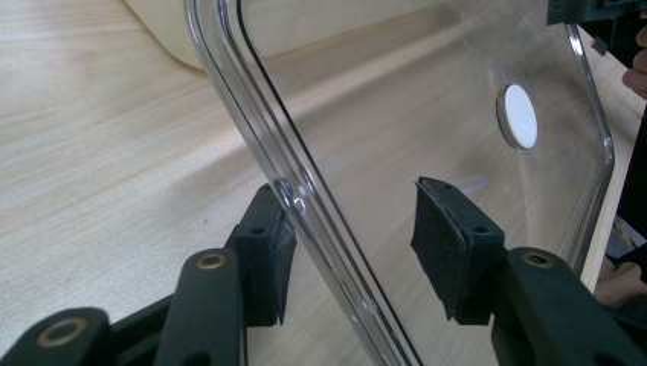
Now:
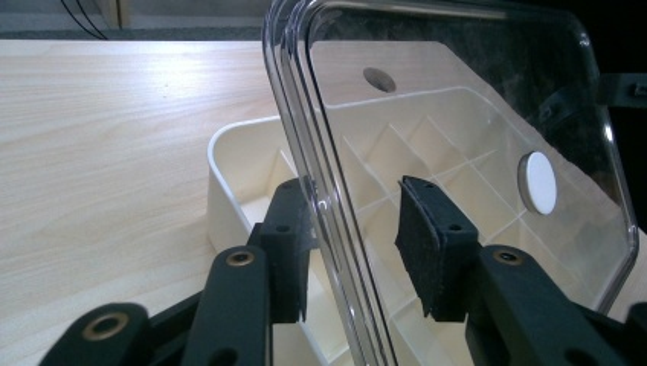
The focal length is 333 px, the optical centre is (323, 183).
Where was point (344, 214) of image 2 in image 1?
moved
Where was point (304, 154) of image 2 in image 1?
moved
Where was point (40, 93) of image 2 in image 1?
out of view
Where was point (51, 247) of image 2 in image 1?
out of view
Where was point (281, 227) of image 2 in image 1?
on the gripper
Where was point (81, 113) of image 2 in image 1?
out of view
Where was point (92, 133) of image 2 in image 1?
out of view
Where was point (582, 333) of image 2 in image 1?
on the gripper
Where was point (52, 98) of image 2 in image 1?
out of view
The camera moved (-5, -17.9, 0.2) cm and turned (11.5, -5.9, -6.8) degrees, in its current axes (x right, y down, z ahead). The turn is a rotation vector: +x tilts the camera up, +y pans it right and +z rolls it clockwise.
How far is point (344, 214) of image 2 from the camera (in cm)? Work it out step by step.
Match in image 1: it moved, so can't triangulate
Depth ~ 9.0 cm
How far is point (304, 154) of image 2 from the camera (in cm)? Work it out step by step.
Match in image 1: it moved, so can't triangulate
Depth ~ 9.2 cm
